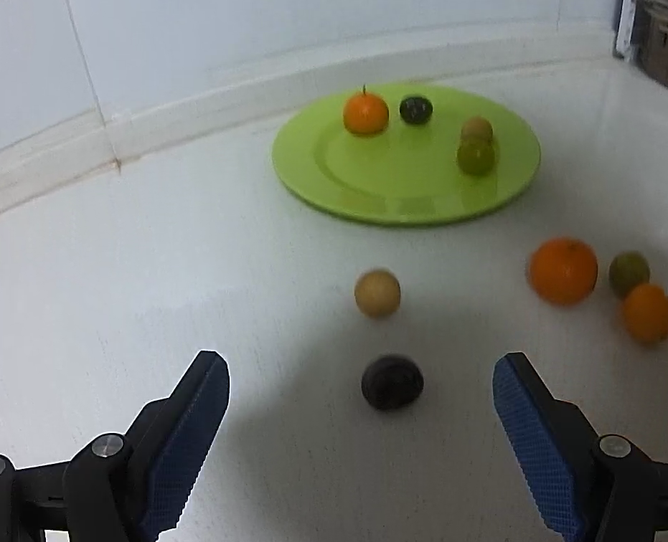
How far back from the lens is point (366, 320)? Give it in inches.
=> 9.5 inches
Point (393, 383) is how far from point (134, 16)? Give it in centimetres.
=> 38.0 centimetres
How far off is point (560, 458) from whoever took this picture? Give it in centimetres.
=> 7.0 centimetres
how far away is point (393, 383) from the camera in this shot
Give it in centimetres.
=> 18.9 centimetres
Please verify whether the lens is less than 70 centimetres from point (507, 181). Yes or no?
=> yes
